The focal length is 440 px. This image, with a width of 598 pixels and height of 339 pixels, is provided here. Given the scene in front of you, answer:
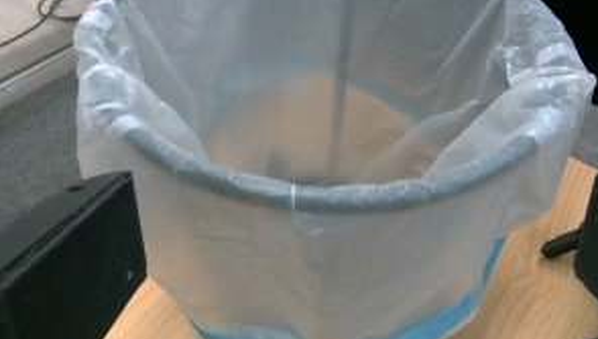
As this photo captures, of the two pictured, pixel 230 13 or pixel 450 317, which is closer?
pixel 450 317

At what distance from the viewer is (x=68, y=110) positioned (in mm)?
1460

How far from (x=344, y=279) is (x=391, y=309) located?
4.7cm

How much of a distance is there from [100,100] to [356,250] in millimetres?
118

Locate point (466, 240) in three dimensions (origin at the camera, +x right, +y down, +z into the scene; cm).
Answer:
(7.3, 3.1, 18.6)

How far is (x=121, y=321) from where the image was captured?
39.9 centimetres

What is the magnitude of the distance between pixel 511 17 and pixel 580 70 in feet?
0.191

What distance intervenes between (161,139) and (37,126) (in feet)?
4.773

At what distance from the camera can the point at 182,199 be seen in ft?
0.574

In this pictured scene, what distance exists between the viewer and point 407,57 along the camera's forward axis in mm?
334

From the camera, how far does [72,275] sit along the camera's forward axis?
7.3cm

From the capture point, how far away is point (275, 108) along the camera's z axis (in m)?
0.396

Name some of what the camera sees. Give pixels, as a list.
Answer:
- bin (328, 183)

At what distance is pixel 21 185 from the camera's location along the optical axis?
127.1cm

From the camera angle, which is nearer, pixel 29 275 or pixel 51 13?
pixel 29 275

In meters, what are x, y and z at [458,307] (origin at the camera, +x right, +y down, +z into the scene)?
(0.095, 0.083, 0.253)

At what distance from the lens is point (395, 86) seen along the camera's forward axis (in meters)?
0.357

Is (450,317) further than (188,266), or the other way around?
(450,317)
